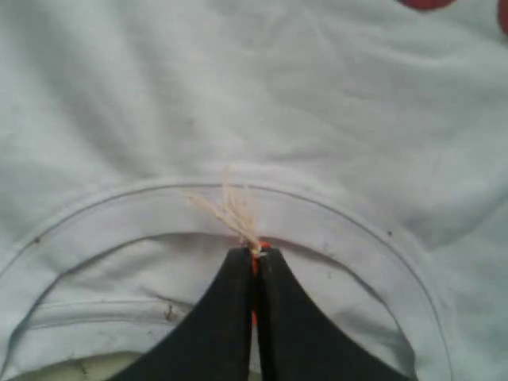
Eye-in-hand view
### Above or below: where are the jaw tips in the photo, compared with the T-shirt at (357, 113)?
Below

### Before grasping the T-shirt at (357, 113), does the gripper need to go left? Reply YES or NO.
NO

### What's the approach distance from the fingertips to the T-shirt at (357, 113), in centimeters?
Roughly 4.5 centimeters

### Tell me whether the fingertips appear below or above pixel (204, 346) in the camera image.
Above

